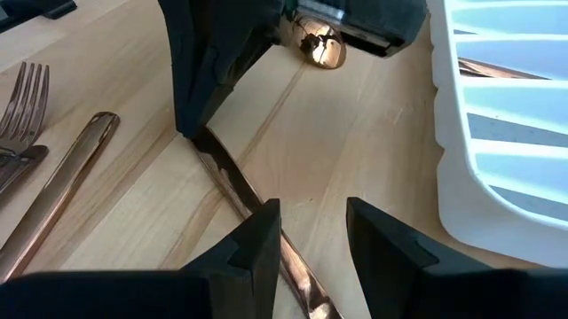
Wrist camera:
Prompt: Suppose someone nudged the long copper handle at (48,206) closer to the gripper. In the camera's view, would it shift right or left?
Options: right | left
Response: right

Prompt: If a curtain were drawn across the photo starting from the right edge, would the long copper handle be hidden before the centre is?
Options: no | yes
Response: no

